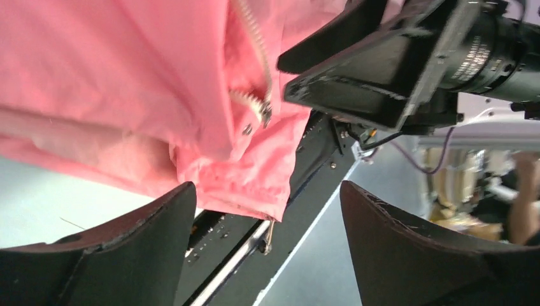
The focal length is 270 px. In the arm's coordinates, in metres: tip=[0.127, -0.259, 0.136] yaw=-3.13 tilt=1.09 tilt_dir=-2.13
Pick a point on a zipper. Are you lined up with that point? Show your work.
Zipper: at (259, 103)
Where the gripper would land if lowered vertically: (167, 170)
Gap right in the image: about 0.033 m
Gap up in the image: about 0.052 m
Image right, in the arm's axes = (cos(yaw), sin(yaw)) = (cos(-3.13), sin(-3.13)) = (-1.000, -0.012)
Image up, in the arm's axes = (-sin(yaw), cos(yaw)) = (0.012, -1.000)
Move = gap right * image right + gap up * image up = 0.033 * (-1.000, -0.012) + 0.052 * (0.012, -1.000) = (-0.032, -0.052) m
Goal = tip + move = (0.127, -0.259) + (-0.032, -0.052) = (0.095, -0.311) m
Length of the move = sqrt((-0.032)^2 + (-0.052)^2) = 0.061 m
Lined up (within 0.02 m)? 0.061 >= 0.02, so no
